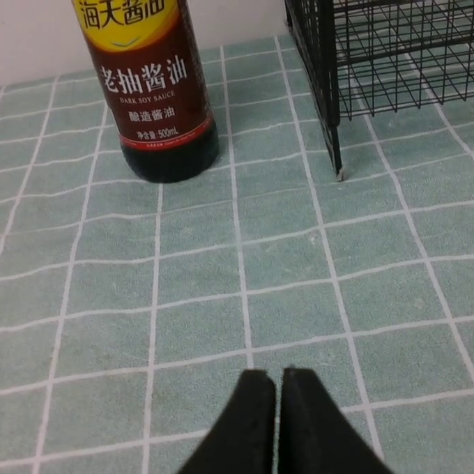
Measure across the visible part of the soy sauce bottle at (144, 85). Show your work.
True span ≈ 5.8 cm
Endpoints: (104, 95), (202, 72)
Apparent span = √((202 - 104)² + (95 - 72)²) = 101 px
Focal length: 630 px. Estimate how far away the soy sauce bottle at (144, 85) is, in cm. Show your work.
Distance from the camera = focal length × true span / apparent span = 630 × 5.8 / 101 = 36.2 cm
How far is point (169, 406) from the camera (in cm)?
27.8
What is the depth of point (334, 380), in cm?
27.8
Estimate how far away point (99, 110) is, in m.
0.489
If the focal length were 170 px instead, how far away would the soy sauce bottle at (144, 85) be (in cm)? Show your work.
Distance from the camera = focal length × true span / apparent span = 170 × 5.8 / 101 = 9.8 cm
